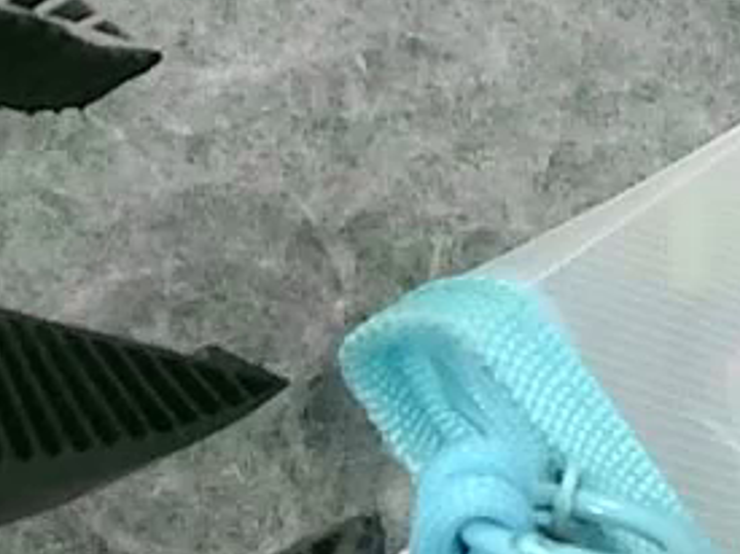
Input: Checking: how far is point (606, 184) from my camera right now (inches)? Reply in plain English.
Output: Close to 10.1 inches.
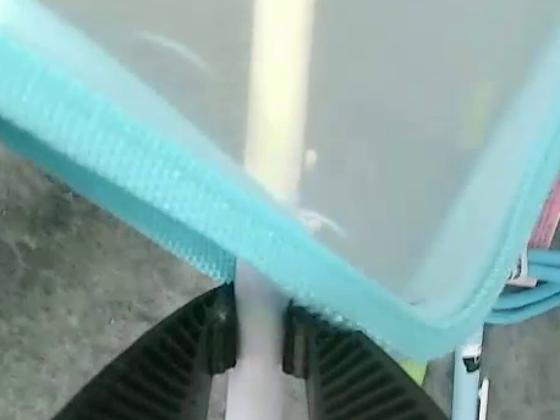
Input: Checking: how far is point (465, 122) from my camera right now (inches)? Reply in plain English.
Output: Close to 7.6 inches.
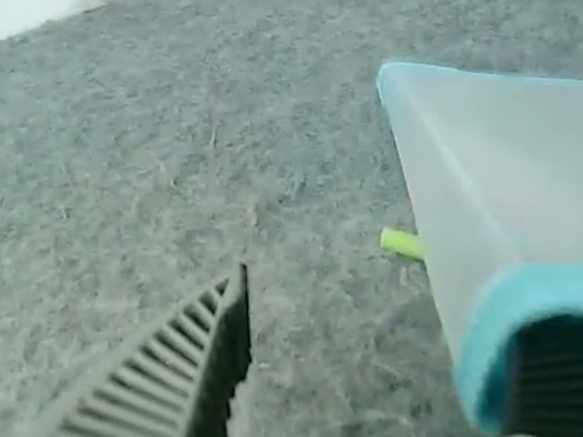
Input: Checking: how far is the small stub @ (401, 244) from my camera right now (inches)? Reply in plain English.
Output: Close to 9.2 inches.
